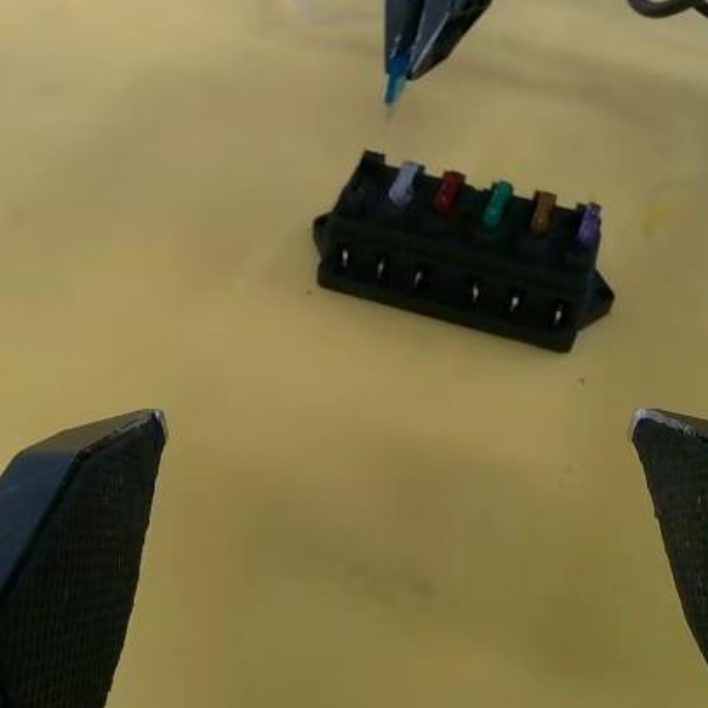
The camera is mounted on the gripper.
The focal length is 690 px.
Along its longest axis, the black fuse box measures 10.3 centimetres.
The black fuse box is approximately 4.7 centimetres in width.
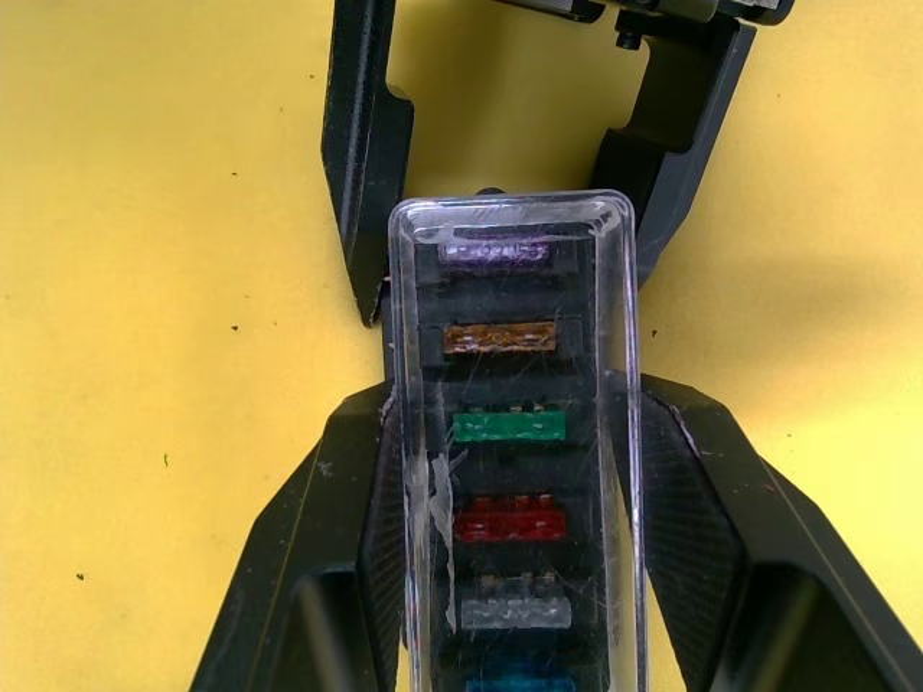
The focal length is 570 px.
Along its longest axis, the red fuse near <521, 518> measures 1.8 centimetres.
